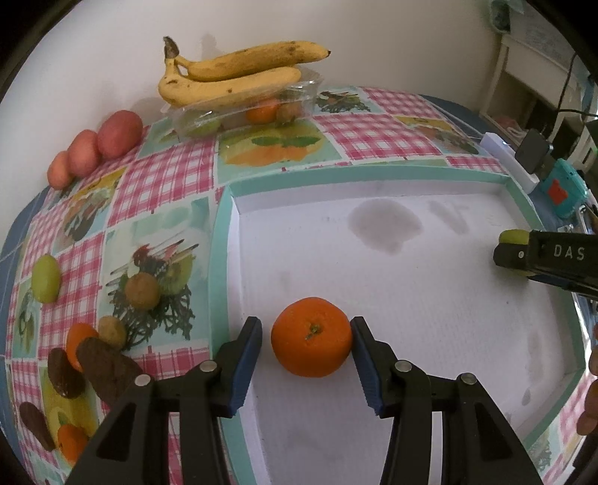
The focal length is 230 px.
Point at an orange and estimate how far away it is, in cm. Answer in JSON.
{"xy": [312, 339], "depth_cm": 9.3}
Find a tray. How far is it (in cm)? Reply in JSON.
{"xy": [397, 244], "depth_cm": 15.1}
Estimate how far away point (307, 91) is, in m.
0.195
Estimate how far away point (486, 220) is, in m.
0.165
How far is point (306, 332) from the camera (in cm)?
9.4
